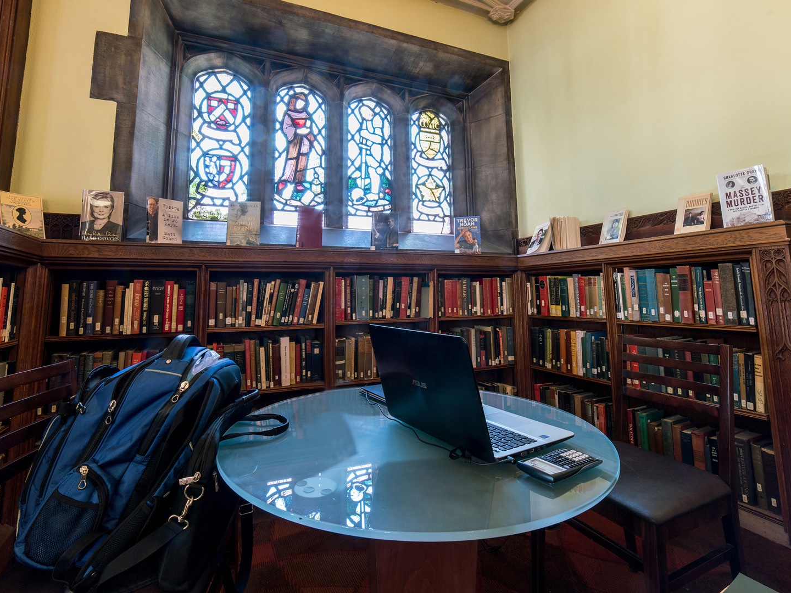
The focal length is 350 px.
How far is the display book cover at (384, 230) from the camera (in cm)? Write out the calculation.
Opposite edges: (382, 212), (382, 249)
True size ≈ 26.2 cm
Apparent size = 249 − 212 = 37 px
Distance from the camera = focal length × true size ÷ apparent size = 350 × 26.2 ÷ 37 = 247.8 cm
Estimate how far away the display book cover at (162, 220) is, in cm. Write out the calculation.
Opposite edges: (163, 198), (163, 242)
True size ≈ 25.0 cm
Apparent size = 242 − 198 = 44 px
Distance from the camera = focal length × true size ÷ apparent size = 350 × 25.0 ÷ 44 = 198.9 cm
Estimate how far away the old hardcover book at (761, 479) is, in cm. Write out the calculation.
Opposite edges: (762, 439), (758, 506)
True size ≈ 28.8 cm
Apparent size = √((762 − 758)² + (506 − 439)²) = 67 px
Distance from the camera = focal length × true size ÷ apparent size = 350 × 28.8 ÷ 67 = 150.4 cm
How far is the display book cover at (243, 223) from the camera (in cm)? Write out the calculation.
Opposite edges: (243, 201), (243, 245)
True size ≈ 26.2 cm
Apparent size = 245 − 201 = 44 px
Distance from the camera = focal length × true size ÷ apparent size = 350 × 26.2 ÷ 44 = 208.4 cm
